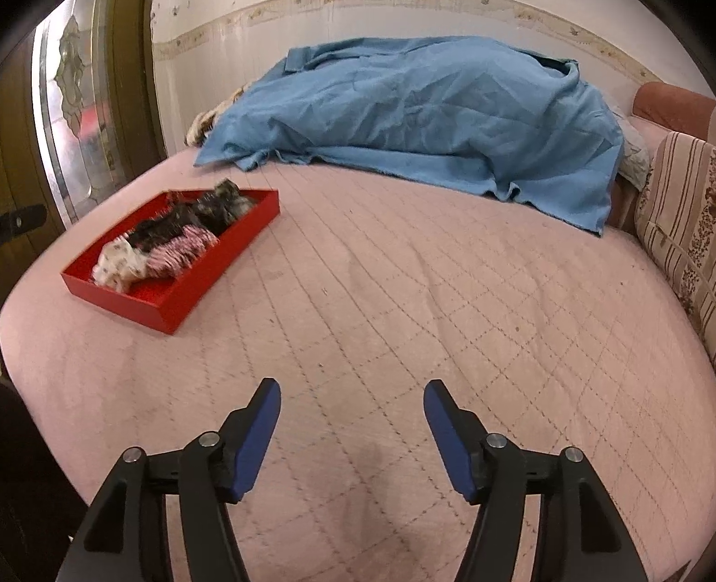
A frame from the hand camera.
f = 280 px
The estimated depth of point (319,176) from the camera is 0.496 m.
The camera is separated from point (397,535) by 0.105 m.
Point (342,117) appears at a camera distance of 0.509 m.
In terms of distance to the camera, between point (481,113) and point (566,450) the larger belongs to point (481,113).
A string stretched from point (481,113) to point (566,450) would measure 0.569 m.
